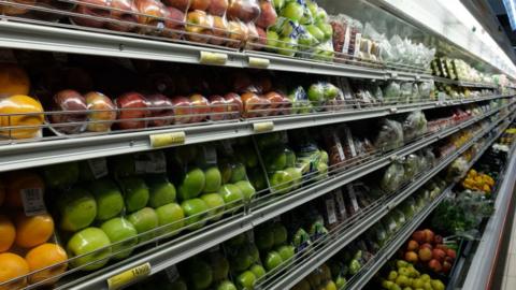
The spot at column 272, row 102 farther than the yellow price label at column 168, row 140 by? [inches] The gap is 16.5 in.
Along the viewing direction, how far away is the green apple at column 89, row 247? [inches] About 37.2 in.
Give me the depth of the red apple at column 69, row 117. [inches] That's 36.2 in.
Estimate the real-world distance between the yellow price label at column 168, row 140 and the green apple at column 89, row 247. [inches] approx 9.3 in
If I'm looking through this camera, how far away is the spot at column 19, row 161? [inches] It's roughly 30.9 in from the lens.
Which is the more faraway one, the spot at column 139, row 196 or the orange fruit at column 45, row 261? The spot at column 139, row 196 is further.
